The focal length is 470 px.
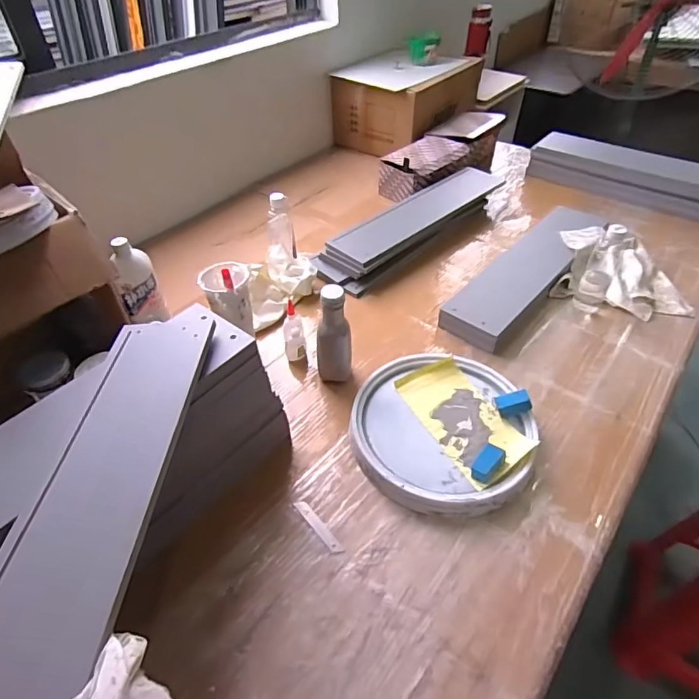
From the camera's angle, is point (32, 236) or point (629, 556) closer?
point (32, 236)

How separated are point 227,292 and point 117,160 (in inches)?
25.96

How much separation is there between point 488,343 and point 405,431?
10.93 inches

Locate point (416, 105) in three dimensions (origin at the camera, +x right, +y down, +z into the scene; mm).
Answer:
(214, -786, 1502)

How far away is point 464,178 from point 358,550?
114.8 cm

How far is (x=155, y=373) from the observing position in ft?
1.887

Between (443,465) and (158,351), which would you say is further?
(443,465)

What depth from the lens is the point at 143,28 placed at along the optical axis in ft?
5.854

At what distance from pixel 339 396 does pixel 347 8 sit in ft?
4.466

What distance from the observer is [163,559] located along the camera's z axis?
633 millimetres

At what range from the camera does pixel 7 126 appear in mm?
851

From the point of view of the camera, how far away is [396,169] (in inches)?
53.26

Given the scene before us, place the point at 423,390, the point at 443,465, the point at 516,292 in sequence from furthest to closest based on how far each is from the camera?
the point at 516,292 → the point at 423,390 → the point at 443,465

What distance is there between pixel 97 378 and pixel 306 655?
1.413 ft

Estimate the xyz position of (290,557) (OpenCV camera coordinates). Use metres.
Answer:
(-0.085, 0.295, 0.679)

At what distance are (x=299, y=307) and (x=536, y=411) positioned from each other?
55.7cm

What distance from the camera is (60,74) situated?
104.6 cm

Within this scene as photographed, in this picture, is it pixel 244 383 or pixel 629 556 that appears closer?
pixel 244 383

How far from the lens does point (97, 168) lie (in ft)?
3.697

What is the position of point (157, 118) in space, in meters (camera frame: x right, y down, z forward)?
(-0.523, -0.626, 1.246)

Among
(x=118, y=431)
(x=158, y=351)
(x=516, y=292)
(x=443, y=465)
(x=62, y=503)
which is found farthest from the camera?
(x=516, y=292)

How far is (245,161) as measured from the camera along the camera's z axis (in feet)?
5.229

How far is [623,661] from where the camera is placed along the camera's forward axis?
4.276ft
